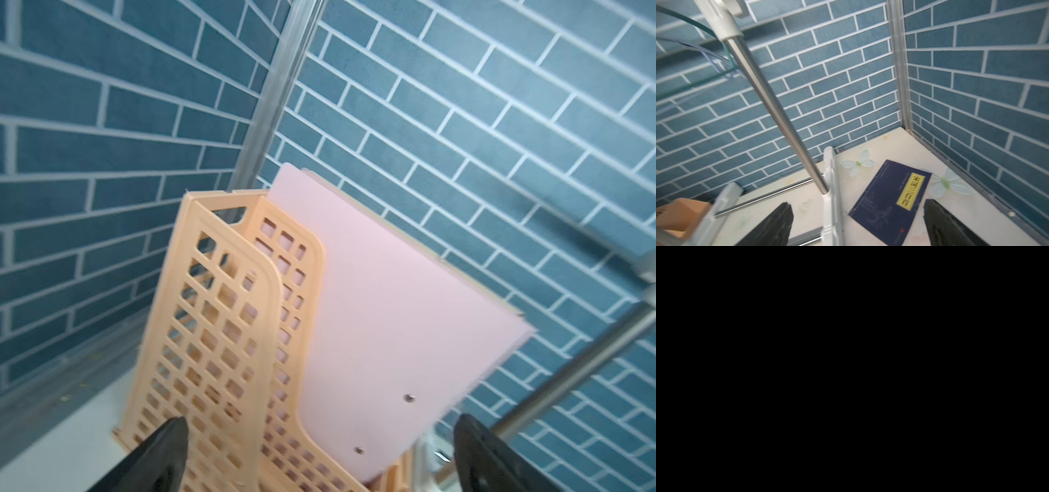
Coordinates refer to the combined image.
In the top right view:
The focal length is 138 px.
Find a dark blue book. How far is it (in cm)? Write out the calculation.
Pixel: (887, 202)
Edge pixels: (872, 233), (917, 169)
Size in the image = √((917 − 872)² + (233 − 169)²) = 78 px
Real size ≈ 18.7 cm
Depth = focal length × real size ÷ size in the image = 138 × 18.7 ÷ 78 = 33.1 cm
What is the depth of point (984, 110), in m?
0.29
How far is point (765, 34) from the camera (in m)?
0.36
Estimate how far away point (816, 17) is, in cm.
37.4
